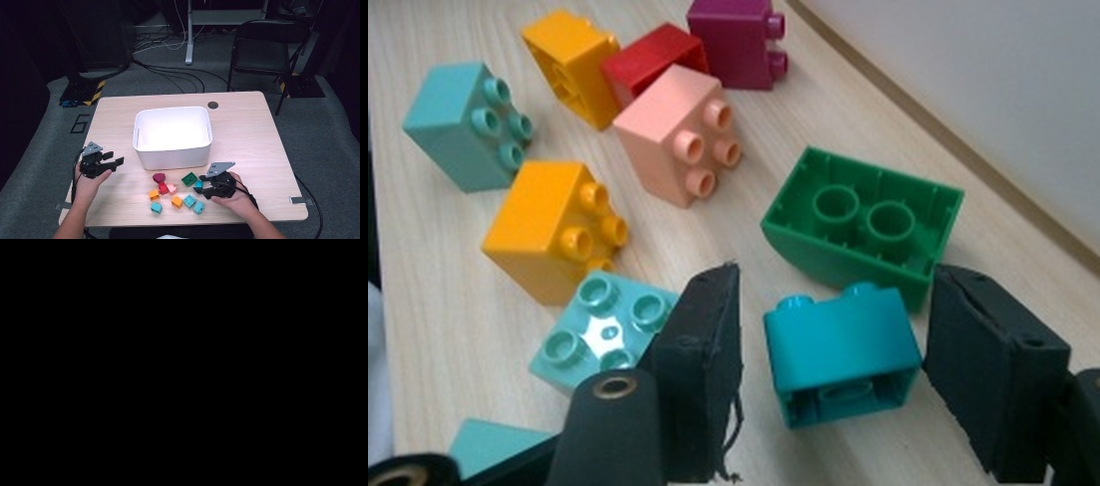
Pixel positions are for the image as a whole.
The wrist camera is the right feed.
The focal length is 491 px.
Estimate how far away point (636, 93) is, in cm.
16.0
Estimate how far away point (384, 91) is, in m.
0.217
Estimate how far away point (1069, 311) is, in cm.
14.0
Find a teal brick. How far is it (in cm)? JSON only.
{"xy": [839, 352], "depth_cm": 9.3}
